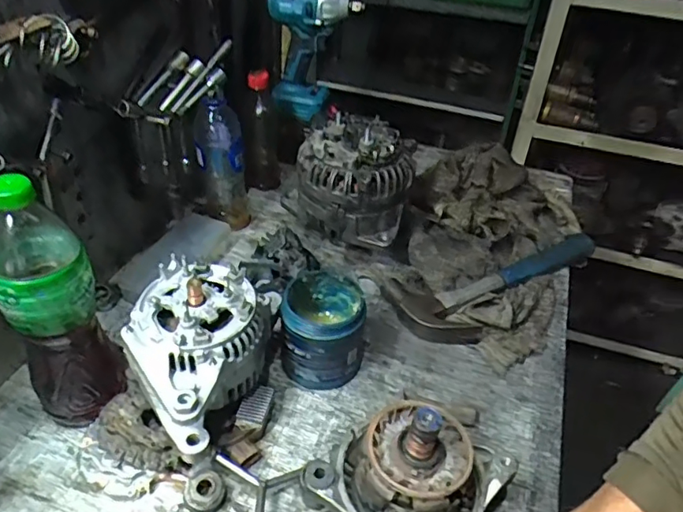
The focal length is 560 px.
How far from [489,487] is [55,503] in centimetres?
39.4

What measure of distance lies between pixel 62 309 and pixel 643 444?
1.498 feet

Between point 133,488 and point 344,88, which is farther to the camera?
point 344,88

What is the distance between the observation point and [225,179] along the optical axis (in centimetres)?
79.2

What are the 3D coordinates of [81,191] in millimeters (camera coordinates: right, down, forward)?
(-303, -76, 649)

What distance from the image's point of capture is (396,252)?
827mm

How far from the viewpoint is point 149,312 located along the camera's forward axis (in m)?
0.52

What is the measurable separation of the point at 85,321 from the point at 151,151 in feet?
0.89

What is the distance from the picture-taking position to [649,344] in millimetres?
1800

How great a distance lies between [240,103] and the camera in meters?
0.85

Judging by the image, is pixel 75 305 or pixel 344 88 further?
pixel 344 88

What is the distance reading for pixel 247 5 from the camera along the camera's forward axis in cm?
85.6

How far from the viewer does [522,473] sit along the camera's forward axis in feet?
1.85

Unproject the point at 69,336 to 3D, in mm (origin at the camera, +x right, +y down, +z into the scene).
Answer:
(-248, 74, 507)

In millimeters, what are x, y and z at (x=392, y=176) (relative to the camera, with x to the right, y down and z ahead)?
(66, -104, 720)

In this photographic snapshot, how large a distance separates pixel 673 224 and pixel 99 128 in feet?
5.03

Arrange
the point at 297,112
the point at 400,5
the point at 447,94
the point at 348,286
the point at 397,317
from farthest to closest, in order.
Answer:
1. the point at 447,94
2. the point at 400,5
3. the point at 297,112
4. the point at 397,317
5. the point at 348,286

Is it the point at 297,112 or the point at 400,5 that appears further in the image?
the point at 400,5

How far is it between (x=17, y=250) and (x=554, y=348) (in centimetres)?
59.5

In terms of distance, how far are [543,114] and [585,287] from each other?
0.59 m

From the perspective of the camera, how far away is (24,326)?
0.47 metres

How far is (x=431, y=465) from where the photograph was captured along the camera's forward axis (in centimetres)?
45.3

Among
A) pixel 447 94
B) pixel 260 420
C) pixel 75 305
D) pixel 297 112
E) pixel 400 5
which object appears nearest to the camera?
pixel 75 305
